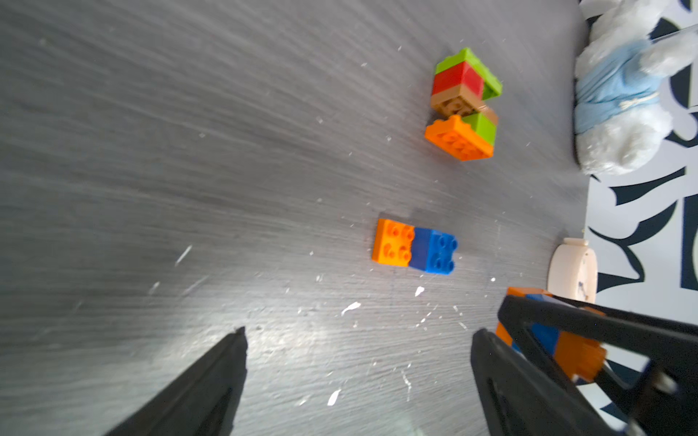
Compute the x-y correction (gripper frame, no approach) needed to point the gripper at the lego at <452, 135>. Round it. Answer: 8 centimeters right and 5 centimeters up, then it's aligned.
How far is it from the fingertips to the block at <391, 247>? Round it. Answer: approx 10 centimeters
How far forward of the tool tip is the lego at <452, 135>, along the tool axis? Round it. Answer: It's 15 centimeters.
